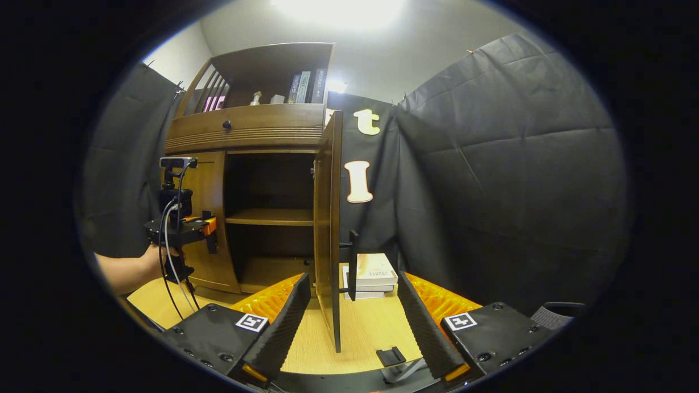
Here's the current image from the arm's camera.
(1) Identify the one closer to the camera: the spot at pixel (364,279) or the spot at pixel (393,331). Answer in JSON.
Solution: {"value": "spot at pixel (393,331)"}
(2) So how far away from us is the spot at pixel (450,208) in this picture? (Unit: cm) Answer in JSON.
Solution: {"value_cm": 75.3}
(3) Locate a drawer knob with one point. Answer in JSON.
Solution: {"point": [226, 124]}
